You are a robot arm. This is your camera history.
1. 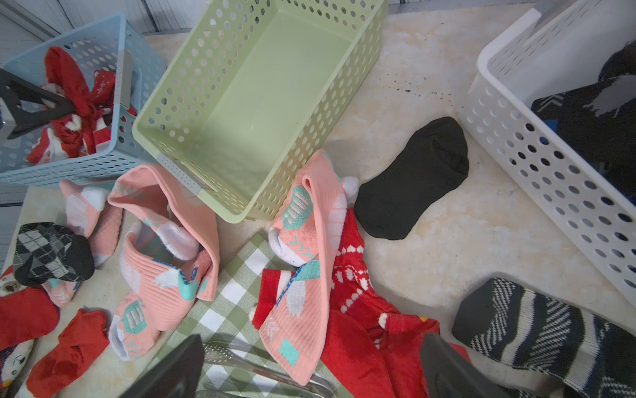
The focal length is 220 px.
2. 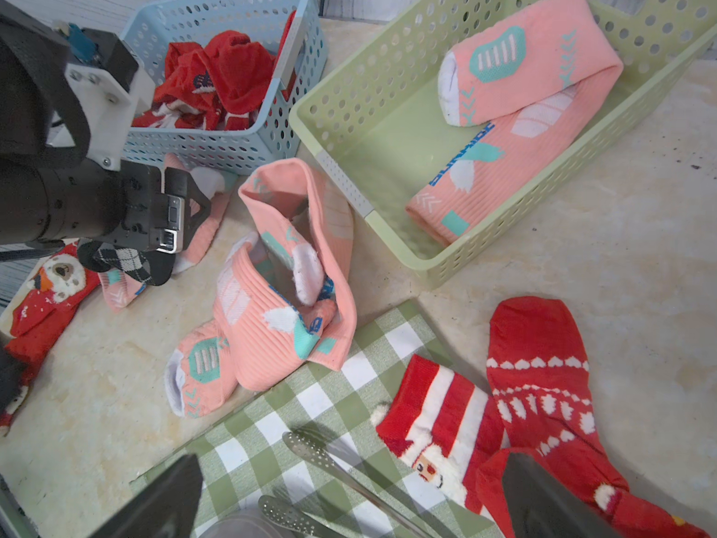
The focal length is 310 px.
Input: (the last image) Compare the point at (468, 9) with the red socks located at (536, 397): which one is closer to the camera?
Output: the red socks located at (536, 397)
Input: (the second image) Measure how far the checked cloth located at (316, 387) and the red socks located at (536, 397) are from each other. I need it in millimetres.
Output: 175 mm
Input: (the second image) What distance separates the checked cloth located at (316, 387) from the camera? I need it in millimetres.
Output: 270 mm
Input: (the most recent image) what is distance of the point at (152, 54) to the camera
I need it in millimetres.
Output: 461 mm
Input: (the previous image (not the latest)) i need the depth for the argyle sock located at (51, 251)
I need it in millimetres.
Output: 362 mm
